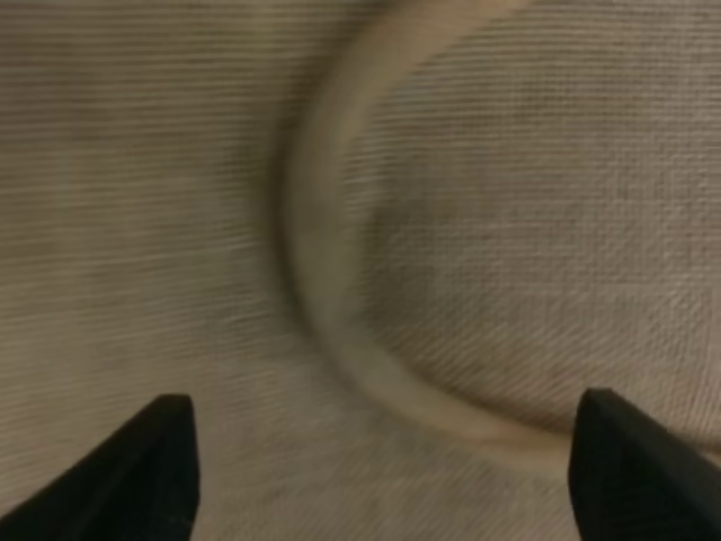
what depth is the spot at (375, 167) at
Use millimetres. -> approx. 162 mm
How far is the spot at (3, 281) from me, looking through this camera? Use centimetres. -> approx. 16.0 cm
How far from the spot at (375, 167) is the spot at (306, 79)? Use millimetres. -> approx. 25 mm
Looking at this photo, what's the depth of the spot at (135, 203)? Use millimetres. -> approx. 159 mm
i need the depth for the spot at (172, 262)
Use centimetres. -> approx. 16.3 cm
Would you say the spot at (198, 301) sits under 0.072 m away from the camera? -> no
